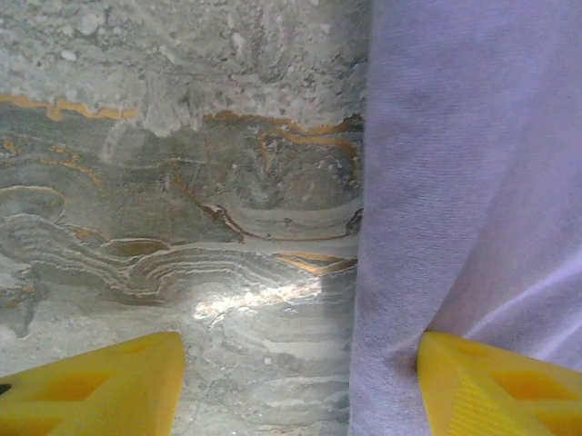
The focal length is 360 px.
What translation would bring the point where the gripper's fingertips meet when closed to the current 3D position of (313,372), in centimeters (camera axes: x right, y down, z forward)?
(0.5, 1.9, 3.1)

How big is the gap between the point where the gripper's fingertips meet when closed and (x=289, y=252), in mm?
29

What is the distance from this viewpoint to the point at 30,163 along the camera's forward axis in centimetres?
8.7

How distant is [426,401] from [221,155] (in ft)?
0.27

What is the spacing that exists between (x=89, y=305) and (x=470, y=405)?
0.10 metres

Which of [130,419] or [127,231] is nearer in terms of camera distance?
[130,419]

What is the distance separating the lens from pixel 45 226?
9.2cm

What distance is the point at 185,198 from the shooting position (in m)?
0.10

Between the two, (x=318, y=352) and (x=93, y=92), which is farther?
(x=318, y=352)

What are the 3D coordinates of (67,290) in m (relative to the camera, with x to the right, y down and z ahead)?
(-0.064, 0.020, 0.099)

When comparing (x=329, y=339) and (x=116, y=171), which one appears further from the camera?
(x=329, y=339)

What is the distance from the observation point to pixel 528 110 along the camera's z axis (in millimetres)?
87

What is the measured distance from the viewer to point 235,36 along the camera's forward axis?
0.279 ft

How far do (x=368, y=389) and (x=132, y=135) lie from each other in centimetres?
9.7

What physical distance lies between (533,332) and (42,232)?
0.15 meters

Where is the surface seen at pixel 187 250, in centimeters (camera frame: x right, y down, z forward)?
(-3.0, 0.9, 10.1)

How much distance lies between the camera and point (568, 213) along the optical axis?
105 millimetres

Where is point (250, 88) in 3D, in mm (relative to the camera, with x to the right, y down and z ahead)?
(-11, -33, 89)

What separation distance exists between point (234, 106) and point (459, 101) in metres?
0.05

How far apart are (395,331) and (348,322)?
0.080 ft

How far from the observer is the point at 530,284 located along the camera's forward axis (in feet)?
0.36

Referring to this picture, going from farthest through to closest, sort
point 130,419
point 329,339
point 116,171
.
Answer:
point 329,339 → point 116,171 → point 130,419

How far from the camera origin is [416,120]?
3.21 inches

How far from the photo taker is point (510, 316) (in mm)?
112

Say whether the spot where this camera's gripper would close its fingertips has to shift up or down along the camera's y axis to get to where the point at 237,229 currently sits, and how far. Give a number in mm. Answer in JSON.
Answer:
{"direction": "up", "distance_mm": 32}

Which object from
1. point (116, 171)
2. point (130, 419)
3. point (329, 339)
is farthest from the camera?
point (329, 339)

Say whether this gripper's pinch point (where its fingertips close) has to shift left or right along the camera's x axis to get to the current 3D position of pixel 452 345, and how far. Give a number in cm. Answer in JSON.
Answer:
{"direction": "right", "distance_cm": 3.4}
